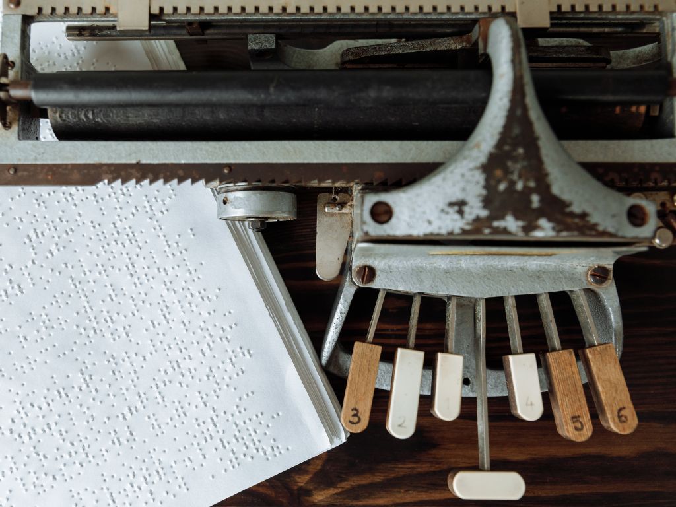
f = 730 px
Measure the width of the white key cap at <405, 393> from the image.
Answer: 13 mm
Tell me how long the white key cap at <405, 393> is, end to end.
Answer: 39 mm
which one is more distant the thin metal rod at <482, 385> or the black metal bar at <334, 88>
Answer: the thin metal rod
